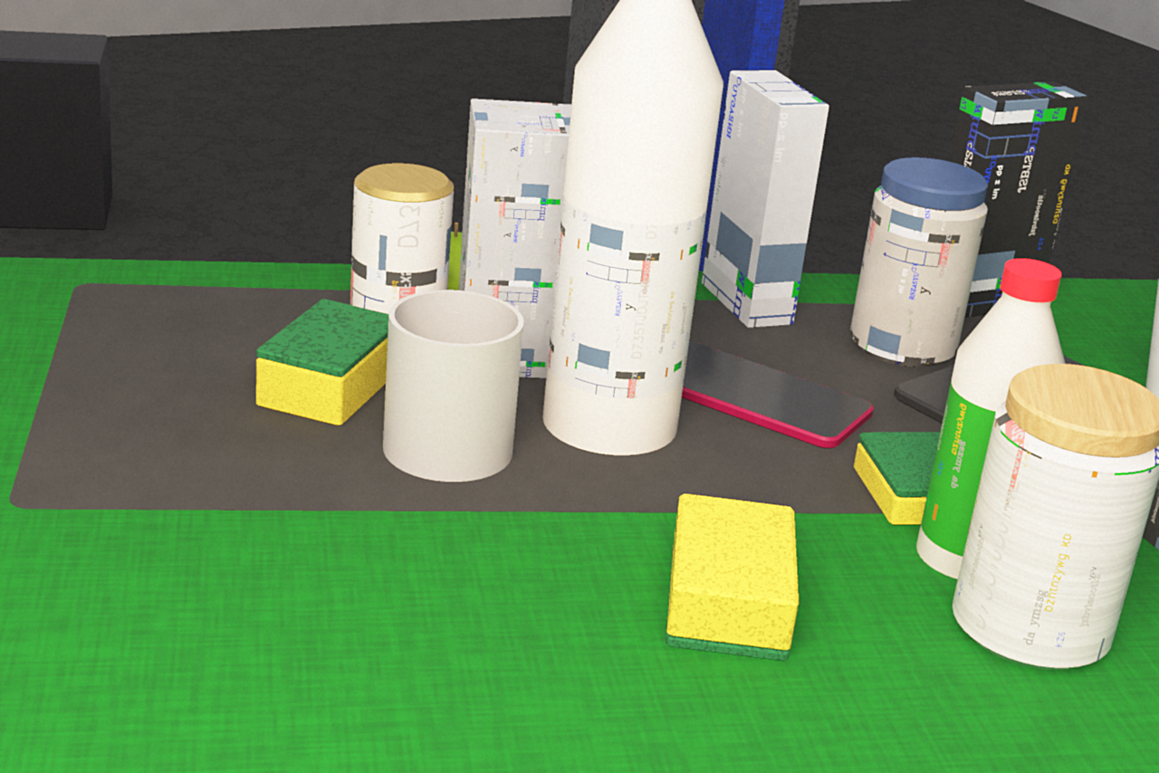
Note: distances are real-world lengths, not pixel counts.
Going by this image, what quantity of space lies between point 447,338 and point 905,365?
14.15 inches

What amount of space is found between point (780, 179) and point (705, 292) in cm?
13.6

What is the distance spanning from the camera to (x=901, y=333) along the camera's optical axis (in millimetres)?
1201

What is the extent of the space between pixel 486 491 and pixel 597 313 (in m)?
0.13

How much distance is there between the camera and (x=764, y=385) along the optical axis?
1148mm

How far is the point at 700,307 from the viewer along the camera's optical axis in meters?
1.28

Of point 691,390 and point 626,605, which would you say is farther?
point 691,390

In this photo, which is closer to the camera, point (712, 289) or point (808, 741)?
point (808, 741)

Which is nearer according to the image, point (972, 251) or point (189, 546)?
point (189, 546)

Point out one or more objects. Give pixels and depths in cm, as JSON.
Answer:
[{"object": "jar", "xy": [919, 262], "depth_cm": 117.5}, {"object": "box", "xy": [1017, 172], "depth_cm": 126.5}]

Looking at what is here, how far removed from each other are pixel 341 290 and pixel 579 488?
32.0cm

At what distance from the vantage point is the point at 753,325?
4.110 ft

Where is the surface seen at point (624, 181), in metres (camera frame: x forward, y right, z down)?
(0.978, 0.026, -0.119)

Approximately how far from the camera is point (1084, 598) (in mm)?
862

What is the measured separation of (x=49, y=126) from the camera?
3046 mm

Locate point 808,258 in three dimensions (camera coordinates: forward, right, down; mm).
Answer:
(3361, 458, -257)

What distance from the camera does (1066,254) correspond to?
3517 millimetres

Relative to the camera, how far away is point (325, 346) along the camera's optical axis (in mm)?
1065
